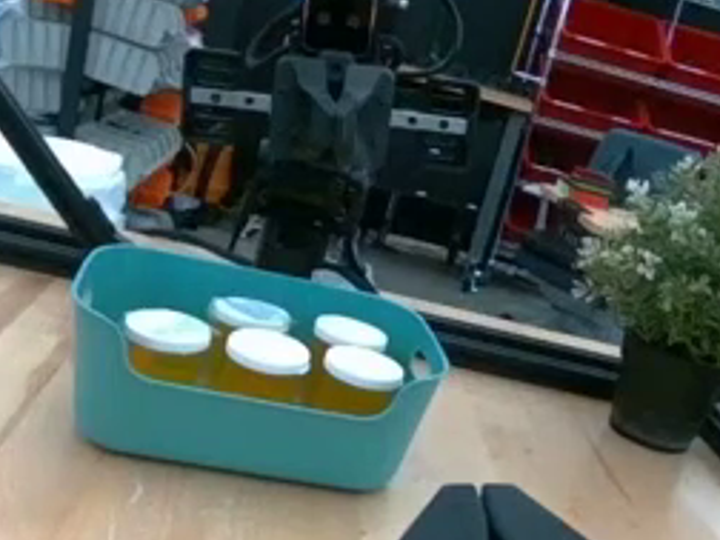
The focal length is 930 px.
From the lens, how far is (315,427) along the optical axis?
0.478 metres

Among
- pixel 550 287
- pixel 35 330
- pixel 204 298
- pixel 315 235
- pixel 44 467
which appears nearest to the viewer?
pixel 44 467

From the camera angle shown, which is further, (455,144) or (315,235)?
(315,235)

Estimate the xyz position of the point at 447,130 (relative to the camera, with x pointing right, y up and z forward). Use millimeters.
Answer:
(56, 87, 599)

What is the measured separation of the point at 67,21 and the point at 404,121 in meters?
2.252

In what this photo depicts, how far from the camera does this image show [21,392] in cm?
52.7

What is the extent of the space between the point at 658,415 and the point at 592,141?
362.5 cm

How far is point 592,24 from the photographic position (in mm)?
4146

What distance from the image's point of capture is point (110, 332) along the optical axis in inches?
17.80

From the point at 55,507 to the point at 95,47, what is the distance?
2445 millimetres

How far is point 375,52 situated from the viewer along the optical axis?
59.4 cm

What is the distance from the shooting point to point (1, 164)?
2.235 m

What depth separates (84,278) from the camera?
1.667 ft

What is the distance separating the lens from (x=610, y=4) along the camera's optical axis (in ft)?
13.604

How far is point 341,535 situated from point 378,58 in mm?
302

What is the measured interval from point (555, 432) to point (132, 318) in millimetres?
338

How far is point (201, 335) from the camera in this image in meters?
0.487

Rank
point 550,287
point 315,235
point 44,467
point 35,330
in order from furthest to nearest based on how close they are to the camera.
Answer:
point 550,287, point 315,235, point 35,330, point 44,467

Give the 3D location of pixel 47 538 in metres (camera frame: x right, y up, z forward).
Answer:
(-0.136, -0.117, 0.396)

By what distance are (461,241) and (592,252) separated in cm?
379.0

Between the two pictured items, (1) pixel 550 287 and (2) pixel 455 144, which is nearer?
(2) pixel 455 144

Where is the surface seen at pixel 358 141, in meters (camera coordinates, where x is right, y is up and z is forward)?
(0.000, 0.075, 0.563)

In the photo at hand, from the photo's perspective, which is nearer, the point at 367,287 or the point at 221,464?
the point at 221,464
